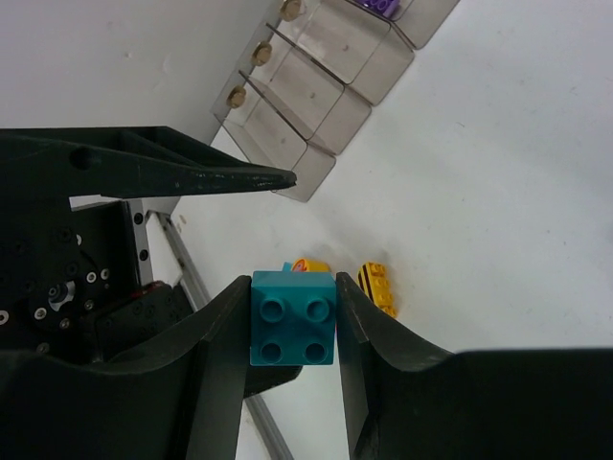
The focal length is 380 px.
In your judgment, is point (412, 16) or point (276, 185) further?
point (412, 16)

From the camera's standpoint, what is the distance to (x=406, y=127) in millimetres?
437

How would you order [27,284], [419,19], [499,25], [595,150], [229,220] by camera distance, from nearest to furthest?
[27,284], [595,150], [499,25], [419,19], [229,220]

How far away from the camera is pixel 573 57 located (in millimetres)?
336

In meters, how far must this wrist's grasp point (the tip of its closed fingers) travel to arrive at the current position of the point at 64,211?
0.10

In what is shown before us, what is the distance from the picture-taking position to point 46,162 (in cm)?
12.4

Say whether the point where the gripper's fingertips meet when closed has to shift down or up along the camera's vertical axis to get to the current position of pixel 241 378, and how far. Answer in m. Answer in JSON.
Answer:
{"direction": "down", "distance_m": 0.026}

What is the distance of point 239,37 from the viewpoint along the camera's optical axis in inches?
27.58

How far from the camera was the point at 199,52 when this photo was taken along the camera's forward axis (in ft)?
2.22

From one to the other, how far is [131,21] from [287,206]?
0.39 metres

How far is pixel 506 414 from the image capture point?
30mm

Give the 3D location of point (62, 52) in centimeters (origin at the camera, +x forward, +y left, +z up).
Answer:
(56.4, 37.1, 27.2)

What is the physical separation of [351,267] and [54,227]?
34.4 centimetres

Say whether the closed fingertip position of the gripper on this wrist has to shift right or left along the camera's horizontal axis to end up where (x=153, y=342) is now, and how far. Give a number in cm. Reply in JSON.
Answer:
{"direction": "left", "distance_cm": 2.9}

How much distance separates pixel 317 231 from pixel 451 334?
0.21 m

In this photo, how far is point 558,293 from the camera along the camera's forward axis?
0.31 m

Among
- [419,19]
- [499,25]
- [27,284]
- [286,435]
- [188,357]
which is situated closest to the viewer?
[188,357]

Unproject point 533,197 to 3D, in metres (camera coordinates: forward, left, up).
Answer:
(0.338, -0.202, 0.031)

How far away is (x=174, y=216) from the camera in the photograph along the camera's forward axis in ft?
2.46

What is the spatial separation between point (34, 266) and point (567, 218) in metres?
0.37

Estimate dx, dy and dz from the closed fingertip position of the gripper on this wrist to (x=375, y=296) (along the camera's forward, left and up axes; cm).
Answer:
(24.3, -7.5, -4.7)

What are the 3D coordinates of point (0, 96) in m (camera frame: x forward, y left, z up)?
(0.556, 0.457, 0.203)

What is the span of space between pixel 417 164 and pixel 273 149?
24.7 centimetres

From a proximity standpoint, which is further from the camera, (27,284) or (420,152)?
(420,152)

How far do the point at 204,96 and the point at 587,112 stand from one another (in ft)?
2.05

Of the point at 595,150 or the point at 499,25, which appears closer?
the point at 595,150

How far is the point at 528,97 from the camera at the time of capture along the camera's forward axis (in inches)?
13.98
